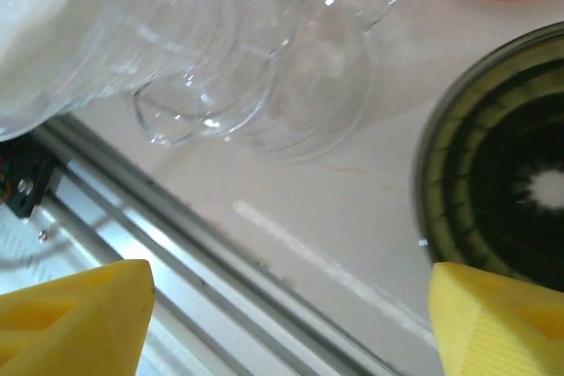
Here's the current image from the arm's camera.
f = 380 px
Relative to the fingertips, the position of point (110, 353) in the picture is lower.
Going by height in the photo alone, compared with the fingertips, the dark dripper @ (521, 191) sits higher.
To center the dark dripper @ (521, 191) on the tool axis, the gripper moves 11.0 cm right and 3.0 cm down.
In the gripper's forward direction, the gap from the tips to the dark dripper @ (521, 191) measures 8.3 cm.
